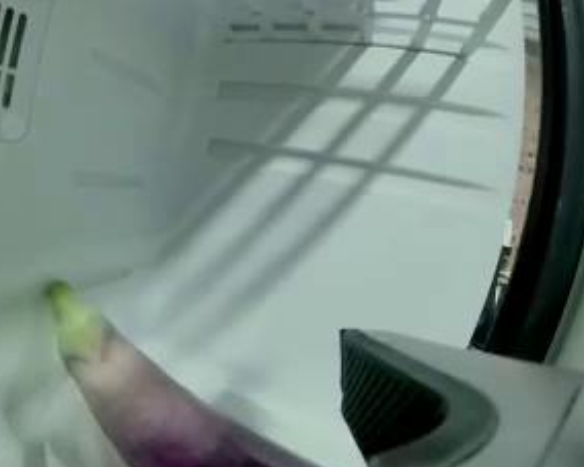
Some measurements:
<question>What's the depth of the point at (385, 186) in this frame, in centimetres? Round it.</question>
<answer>18 centimetres.</answer>
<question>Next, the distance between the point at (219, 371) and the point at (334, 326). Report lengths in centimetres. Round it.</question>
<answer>9 centimetres.</answer>
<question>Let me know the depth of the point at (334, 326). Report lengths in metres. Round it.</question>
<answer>0.19 metres.</answer>
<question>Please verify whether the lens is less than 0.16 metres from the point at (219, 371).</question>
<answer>No.</answer>
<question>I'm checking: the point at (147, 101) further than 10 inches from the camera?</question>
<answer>No.</answer>
